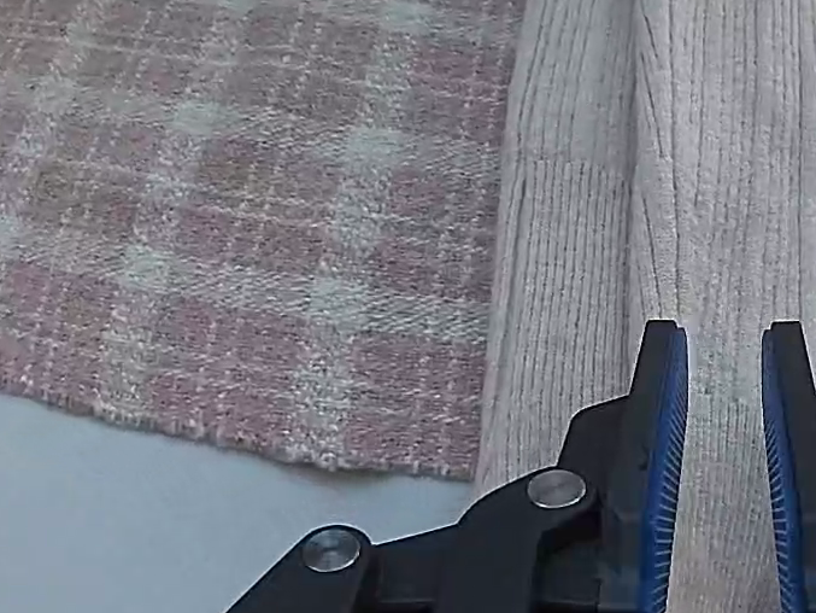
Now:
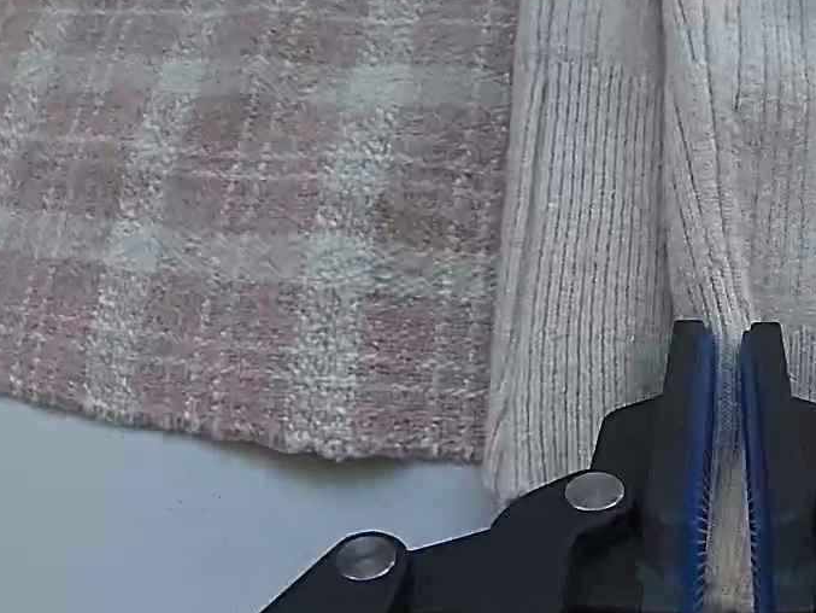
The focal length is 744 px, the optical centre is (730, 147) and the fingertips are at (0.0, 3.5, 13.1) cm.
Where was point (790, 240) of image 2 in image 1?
[730, 326]
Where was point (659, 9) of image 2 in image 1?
[632, 107]
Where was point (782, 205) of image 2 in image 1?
[725, 294]
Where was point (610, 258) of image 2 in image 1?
[578, 333]
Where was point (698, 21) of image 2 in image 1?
[667, 121]
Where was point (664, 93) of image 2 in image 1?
[633, 186]
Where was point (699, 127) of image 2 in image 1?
[663, 216]
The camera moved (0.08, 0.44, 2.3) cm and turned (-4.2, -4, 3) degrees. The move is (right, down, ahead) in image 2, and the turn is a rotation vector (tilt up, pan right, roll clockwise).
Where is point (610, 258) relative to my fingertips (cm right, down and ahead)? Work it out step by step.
Match in image 1: (578, 333)
Lens distortion: too large to triangulate
Depth by eye ~ 13.4 cm
Right of the camera = (x - centre x) * depth / focal length = (610 - 730) * 13.4 / 744 = -2.2 cm
Down from the camera = (y - centre y) * depth / focal length = (258 - 147) * 13.4 / 744 = 2.0 cm
From the fingertips = (right, down, depth) - fingertips = (-2.2, 2.0, 13.4) - (0.0, 3.5, 13.1) = (-2.2, -1.5, 0.3) cm
Between the fingers? maybe
